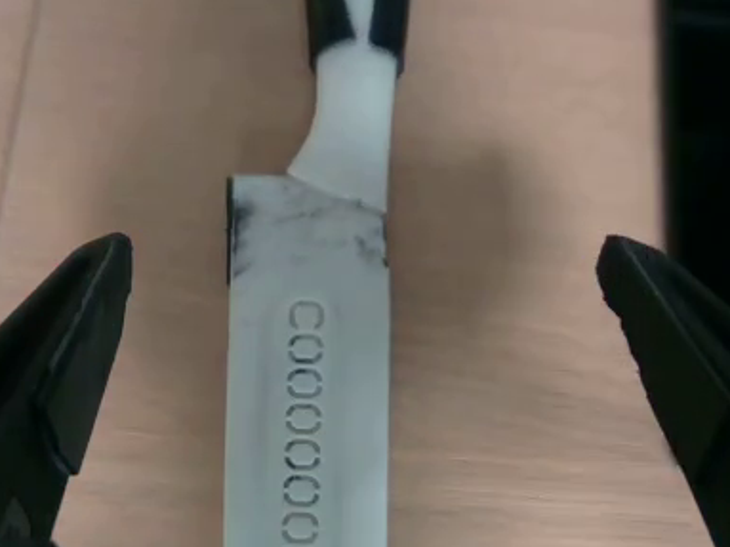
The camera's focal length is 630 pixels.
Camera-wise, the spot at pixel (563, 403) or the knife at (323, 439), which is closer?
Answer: the knife at (323, 439)
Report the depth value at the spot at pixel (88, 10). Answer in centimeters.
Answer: It's about 20.2 cm away.
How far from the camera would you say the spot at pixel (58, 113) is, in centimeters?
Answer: Roughly 19.6 cm from the viewpoint.
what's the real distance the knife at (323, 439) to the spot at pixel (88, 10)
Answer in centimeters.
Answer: Estimated: 16.0 cm.
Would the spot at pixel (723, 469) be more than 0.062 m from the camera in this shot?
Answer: yes
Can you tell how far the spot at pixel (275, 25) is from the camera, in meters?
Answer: Estimated at 0.207 m.
